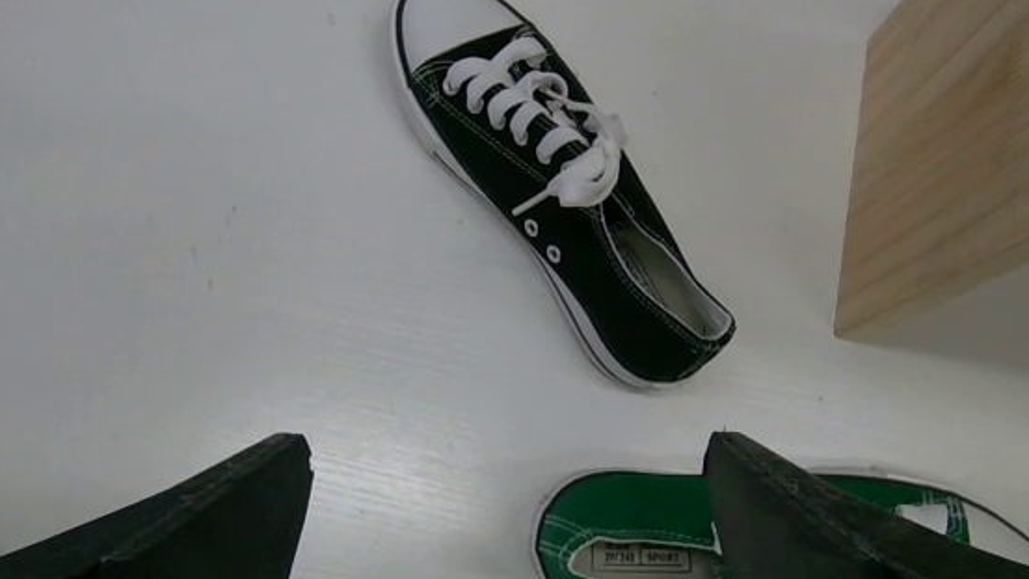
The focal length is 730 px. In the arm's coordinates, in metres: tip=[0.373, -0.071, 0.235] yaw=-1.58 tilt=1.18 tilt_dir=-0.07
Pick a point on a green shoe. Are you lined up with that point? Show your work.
Green shoe: pixel (628, 540)
Where the gripper would land if lowered straight down: (468, 524)
Offset right in the image ≈ 0.064 m
Offset up in the image ≈ -0.010 m
Image right, in the arm's axes = (cos(yaw), sin(yaw)) = (cos(-1.58), sin(-1.58)) = (-0.009, -1.000)
Image up, in the arm's axes = (-sin(yaw), cos(yaw)) = (1.000, -0.009)
Move = offset right × image right + offset up × image up = 0.064 × (-0.009, -1.000) + (-0.010) × (1.000, -0.009) = (-0.011, -0.064) m
Goal = tip + move = (0.373, -0.071) + (-0.011, -0.064) = (0.362, -0.135) m
Distance to move = √((-0.011)² + (-0.064)²) = 0.065 m
Lined up (within 0.02 m)? 0.065 ≥ 0.02, so no
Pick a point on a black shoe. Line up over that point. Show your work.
Black shoe: pixel (499, 108)
Where the gripper would land if lowered straight down: (468, 524)
Offset right in the image ≈ 0.009 m
Offset up in the image ≈ 0.184 m
Image right, in the arm's axes = (cos(yaw), sin(yaw)) = (cos(-1.58), sin(-1.58)) = (-0.009, -1.000)
Image up, in the arm's axes = (-sin(yaw), cos(yaw)) = (1.000, -0.009)
Move = offset right × image right + offset up × image up = 0.009 × (-0.009, -1.000) + 0.184 × (1.000, -0.009) = (0.184, -0.011) m
Goal = tip + move = (0.373, -0.071) + (0.184, -0.011) = (0.557, -0.082) m
Distance to move = √(0.184² + (-0.011)²) = 0.184 m
Lined up before moving (within 0.02 m)? 0.184 ≥ 0.02, so no
